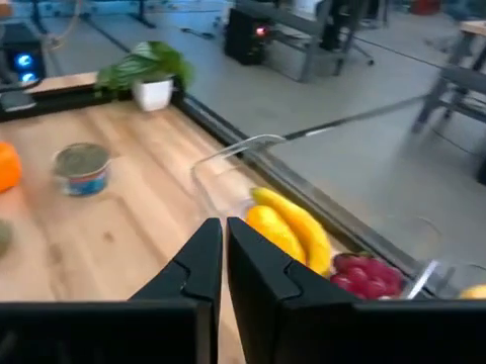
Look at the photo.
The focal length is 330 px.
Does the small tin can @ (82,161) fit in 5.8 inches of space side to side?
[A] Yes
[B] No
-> [A] Yes
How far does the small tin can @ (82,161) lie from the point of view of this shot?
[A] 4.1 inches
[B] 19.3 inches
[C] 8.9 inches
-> [B] 19.3 inches
